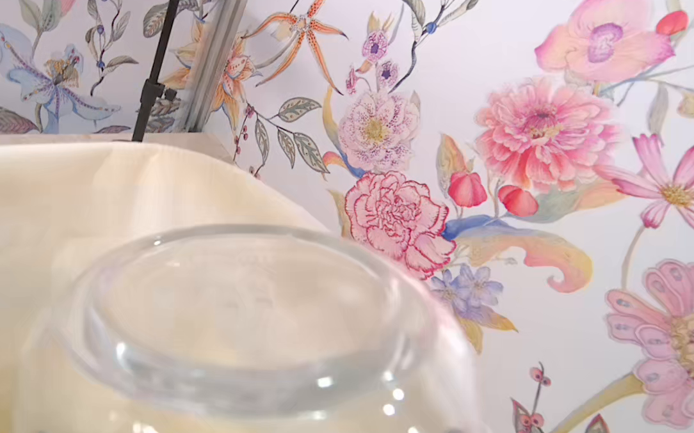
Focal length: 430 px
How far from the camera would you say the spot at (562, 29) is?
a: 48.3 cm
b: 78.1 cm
a
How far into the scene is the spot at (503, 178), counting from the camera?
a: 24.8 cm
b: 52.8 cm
b
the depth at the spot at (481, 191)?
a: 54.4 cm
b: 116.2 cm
a
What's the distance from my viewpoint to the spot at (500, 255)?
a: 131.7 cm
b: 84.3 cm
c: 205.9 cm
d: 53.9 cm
d
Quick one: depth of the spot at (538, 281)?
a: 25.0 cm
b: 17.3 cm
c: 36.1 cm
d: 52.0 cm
d
